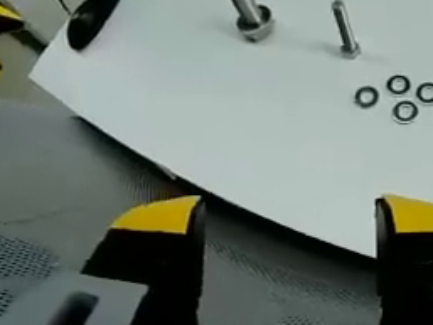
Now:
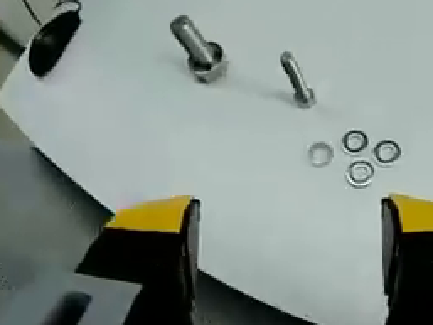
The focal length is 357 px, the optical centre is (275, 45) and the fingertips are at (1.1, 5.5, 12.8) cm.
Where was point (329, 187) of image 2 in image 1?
[374, 127]
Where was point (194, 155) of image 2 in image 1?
[242, 107]
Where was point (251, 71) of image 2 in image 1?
[298, 28]
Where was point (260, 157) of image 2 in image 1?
[308, 103]
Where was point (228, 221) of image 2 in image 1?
[277, 165]
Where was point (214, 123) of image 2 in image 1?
[260, 79]
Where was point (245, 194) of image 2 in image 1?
[292, 141]
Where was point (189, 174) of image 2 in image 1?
[237, 124]
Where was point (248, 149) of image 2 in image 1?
[296, 97]
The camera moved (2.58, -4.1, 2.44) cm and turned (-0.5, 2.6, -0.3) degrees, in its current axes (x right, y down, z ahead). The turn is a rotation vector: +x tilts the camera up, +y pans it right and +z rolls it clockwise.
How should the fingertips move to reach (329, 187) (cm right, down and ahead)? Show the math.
In image 1: (374, 127)
Lens distortion: too large to triangulate
Depth ~ 23.3 cm
Right of the camera ~ 3.8 cm
Down from the camera ~ 10.0 cm
Offset = (right, down, depth) - fingertips = (3.8, 10.0, 23.3) - (1.1, 5.5, 12.8) = (2.7, 4.5, 10.5) cm
If I closed now, would that point be between the fingertips? no
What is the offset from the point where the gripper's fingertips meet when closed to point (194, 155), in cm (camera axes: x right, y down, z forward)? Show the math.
In image 1: (242, 107)
Lens distortion: too large to triangulate
Depth ~ 28.2 cm
Right of the camera ~ -6.7 cm
Down from the camera ~ 9.2 cm
Offset = (right, down, depth) - fingertips = (-6.7, 9.2, 28.2) - (1.1, 5.5, 12.8) = (-7.8, 3.7, 15.4) cm
If I closed now, would that point be between the fingertips? no
